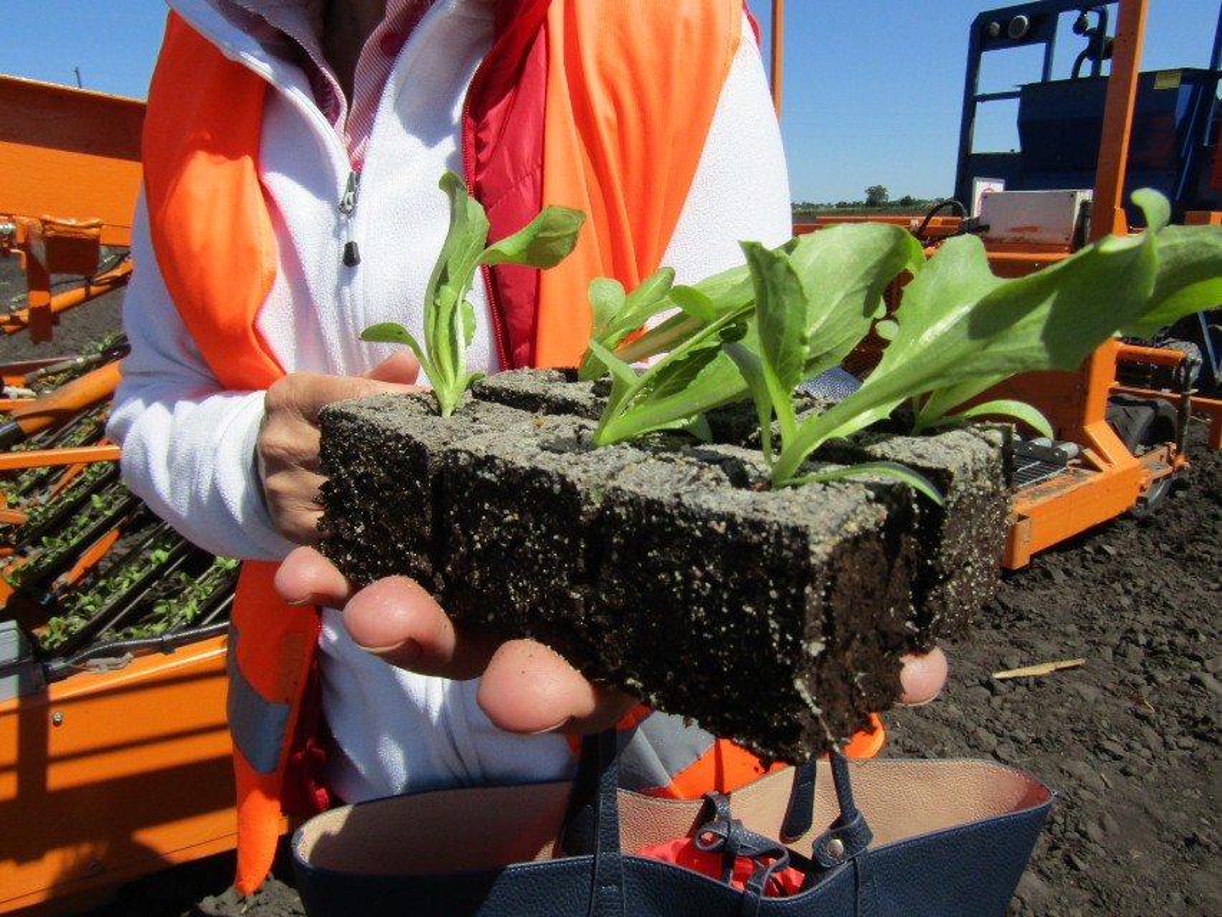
Q: What distance is the tan interior of bag from the camera at? A rough figure will do. Reply in plain English.
A: Seen from the camera, the tan interior of bag lies at a depth of 60 cm.
